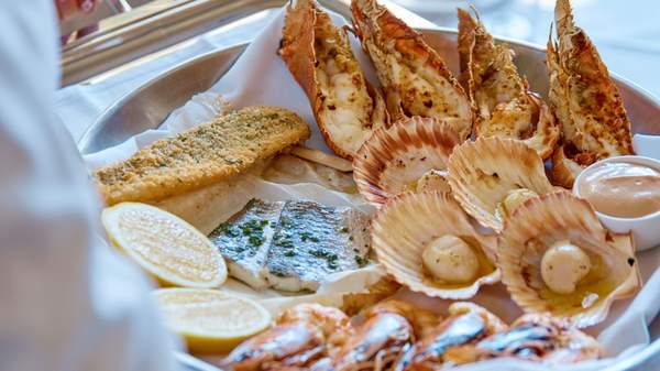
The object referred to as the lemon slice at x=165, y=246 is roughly 7.9 centimetres long.
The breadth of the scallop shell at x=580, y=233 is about 8.0 centimetres.
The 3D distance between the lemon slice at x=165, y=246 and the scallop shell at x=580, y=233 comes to 23.5 centimetres.
